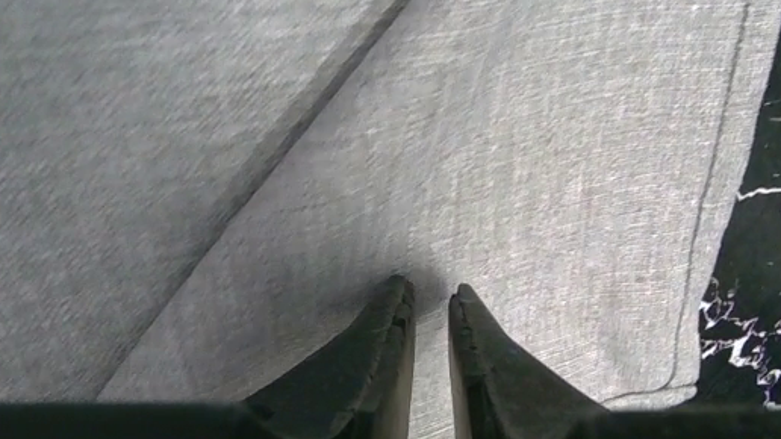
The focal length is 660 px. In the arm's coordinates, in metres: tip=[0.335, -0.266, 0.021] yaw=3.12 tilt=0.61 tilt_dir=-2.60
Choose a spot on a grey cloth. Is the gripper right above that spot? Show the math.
Grey cloth: at (99, 12)
Spot straight below the gripper: (426, 289)
Error right in the image: about -0.051 m
Error up in the image: about 0.069 m
Image right, in the arm's axes = (cos(yaw), sin(yaw)) = (cos(3.12), sin(3.12)) = (-1.000, 0.022)
Image up, in the arm's axes = (-sin(yaw), cos(yaw)) = (-0.022, -1.000)
Move = error right * image right + error up * image up = -0.051 * (-1.000, 0.022) + 0.069 * (-0.022, -1.000) = (0.049, -0.070) m
Goal = tip + move = (0.335, -0.266) + (0.049, -0.070) = (0.384, -0.336) m
Distance to move = sqrt(0.049^2 + (-0.070)^2) = 0.085 m
Lined up (within 0.02 m)? 0.085 >= 0.02, so no
